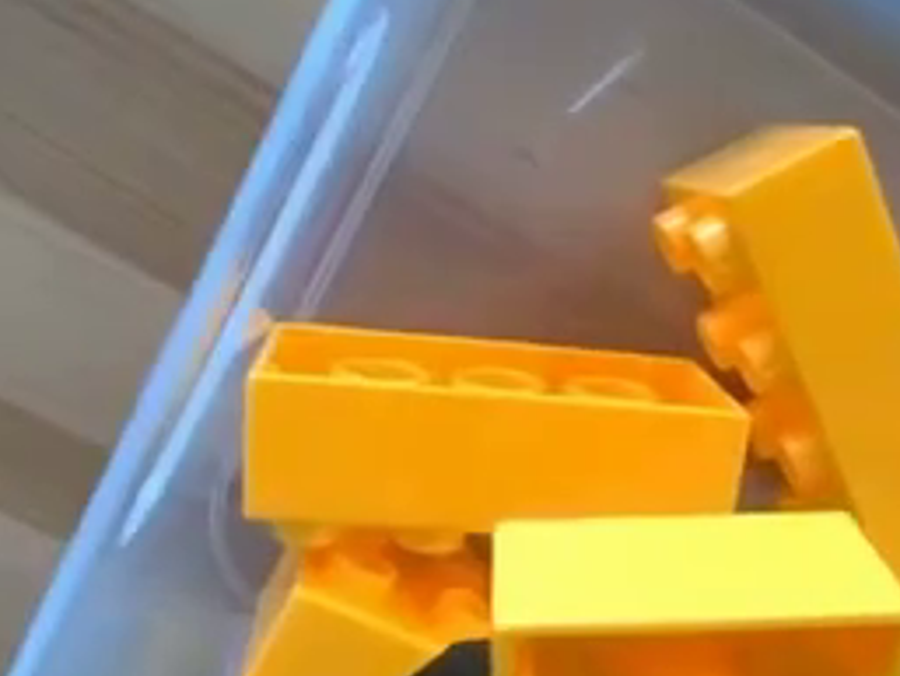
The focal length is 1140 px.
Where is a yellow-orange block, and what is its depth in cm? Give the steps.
Pixel: (418, 432)
Edges: (248, 420), (744, 454)
Size in pixels = √((744 − 248)² + (454 − 420)²) = 497 px
Physical size ≈ 6.3 cm
Distance from the camera = focal length × physical size ÷ size in pixels = 1140 × 6.3 ÷ 497 = 14.5 cm
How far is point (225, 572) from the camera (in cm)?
18.2
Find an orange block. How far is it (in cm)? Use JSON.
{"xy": [369, 607], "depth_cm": 15.1}
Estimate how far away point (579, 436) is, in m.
0.15
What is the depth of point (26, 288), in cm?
16.2
